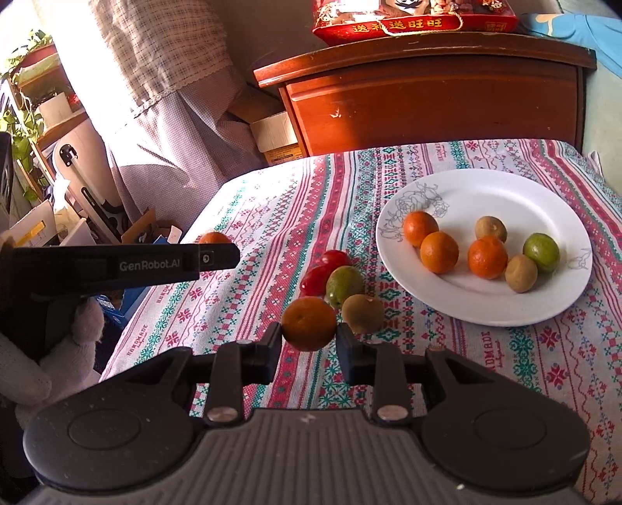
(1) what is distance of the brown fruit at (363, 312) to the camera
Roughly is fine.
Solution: 0.19 metres
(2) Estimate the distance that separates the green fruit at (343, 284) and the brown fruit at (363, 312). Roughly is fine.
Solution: 0.03 metres
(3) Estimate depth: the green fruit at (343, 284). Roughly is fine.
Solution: 0.21 metres
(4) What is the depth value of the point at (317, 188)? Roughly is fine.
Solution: 0.36 metres
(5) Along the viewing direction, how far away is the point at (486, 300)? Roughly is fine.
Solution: 0.17 metres
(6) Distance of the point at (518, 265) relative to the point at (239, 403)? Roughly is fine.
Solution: 0.19 metres
